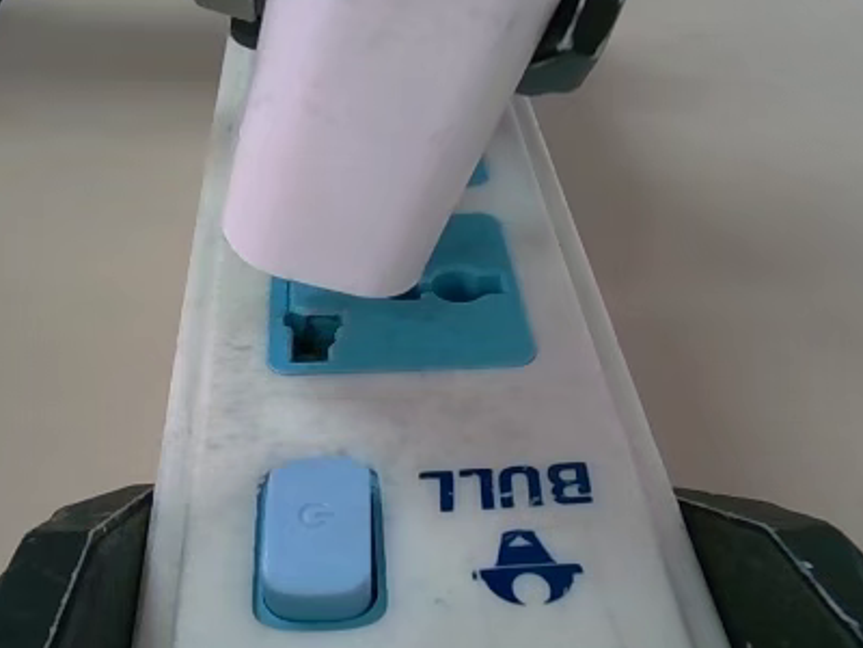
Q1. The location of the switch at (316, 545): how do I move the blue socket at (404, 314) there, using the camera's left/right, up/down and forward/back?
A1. 0.4 in left / 1.0 in down / 1.0 in back

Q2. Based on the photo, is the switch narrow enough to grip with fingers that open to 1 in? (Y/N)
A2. Y

